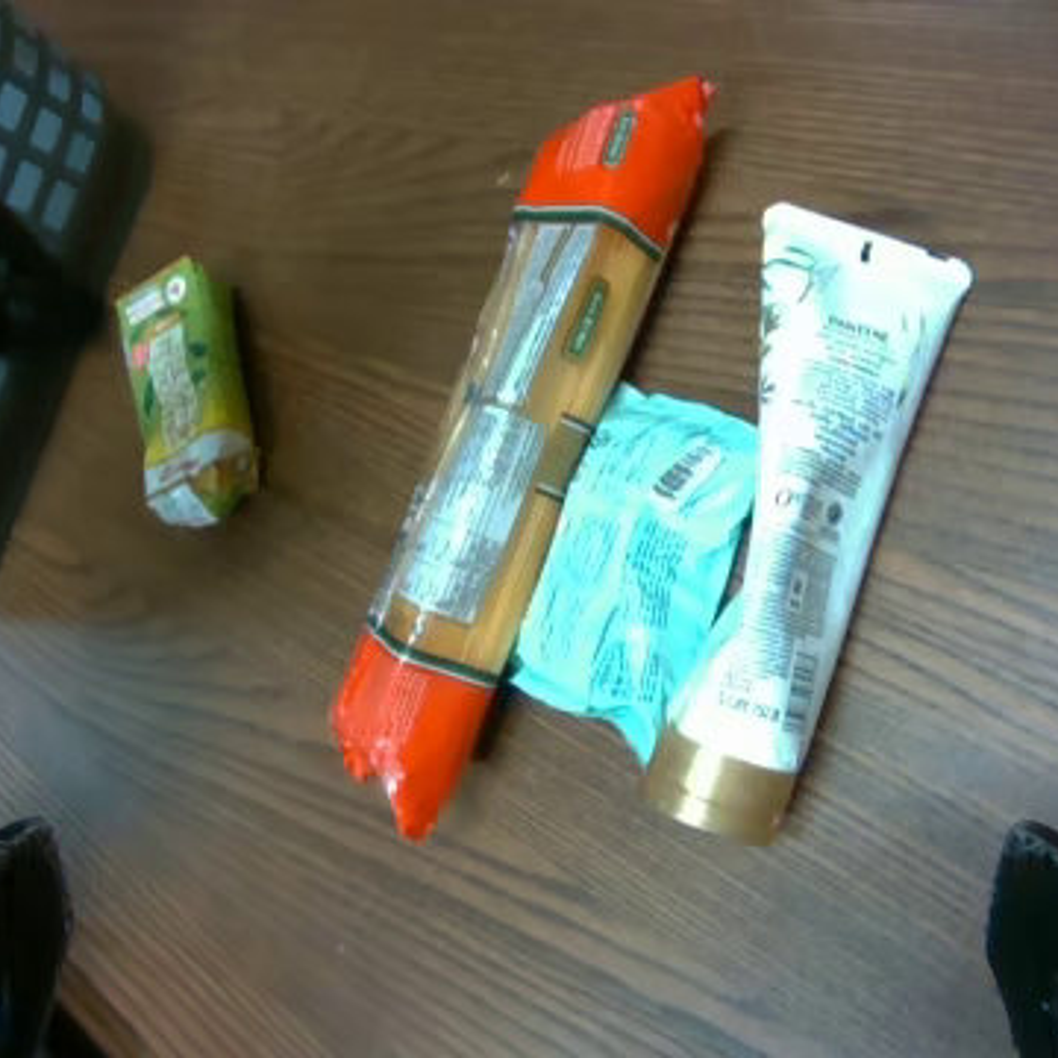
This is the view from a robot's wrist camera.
Input: If I'm looking through this camera, how far away is the white tube? No need to be exact.
Output: 316 millimeters
Input: Along whichever side is longest, how long is the gold cap? No need to be exact.
Output: 44 millimeters
Input: I need the width of the gold cap. No need to be exact.
Output: 23 millimeters
